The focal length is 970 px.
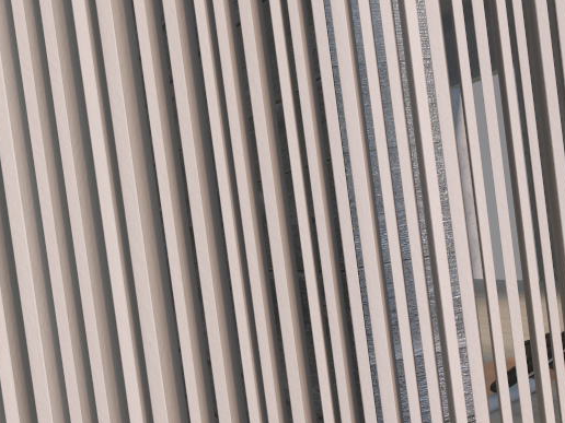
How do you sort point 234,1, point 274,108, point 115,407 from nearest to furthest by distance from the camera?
point 115,407, point 274,108, point 234,1

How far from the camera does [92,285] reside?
1007 mm

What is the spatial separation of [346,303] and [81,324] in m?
0.76

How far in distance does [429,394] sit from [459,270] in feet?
0.49

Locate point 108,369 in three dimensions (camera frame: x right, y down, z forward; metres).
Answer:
(-0.18, 0.17, 1.02)

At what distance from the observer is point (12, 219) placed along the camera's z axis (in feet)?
3.24

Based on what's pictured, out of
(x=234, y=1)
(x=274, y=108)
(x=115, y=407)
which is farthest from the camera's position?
(x=234, y=1)

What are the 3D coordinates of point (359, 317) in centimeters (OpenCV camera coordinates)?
(9, 12, 109)

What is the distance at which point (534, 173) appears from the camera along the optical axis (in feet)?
3.83

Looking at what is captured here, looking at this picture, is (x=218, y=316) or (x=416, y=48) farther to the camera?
(x=416, y=48)

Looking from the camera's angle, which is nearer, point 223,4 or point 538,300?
point 223,4

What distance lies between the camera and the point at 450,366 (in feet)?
3.67

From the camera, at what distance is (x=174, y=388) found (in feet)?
3.44

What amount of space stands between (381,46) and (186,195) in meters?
1.33

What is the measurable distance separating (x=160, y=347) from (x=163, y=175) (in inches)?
7.1

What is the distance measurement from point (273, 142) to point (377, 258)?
6.9 inches

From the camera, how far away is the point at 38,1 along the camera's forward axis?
1042 mm

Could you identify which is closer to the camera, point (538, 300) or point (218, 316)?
point (218, 316)

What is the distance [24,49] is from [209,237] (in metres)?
0.27

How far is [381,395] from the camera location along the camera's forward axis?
3.59 feet

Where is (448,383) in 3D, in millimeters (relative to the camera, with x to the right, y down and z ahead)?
(199, 206, 1147)

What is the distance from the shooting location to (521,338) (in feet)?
3.76

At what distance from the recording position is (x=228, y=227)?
1.05 meters
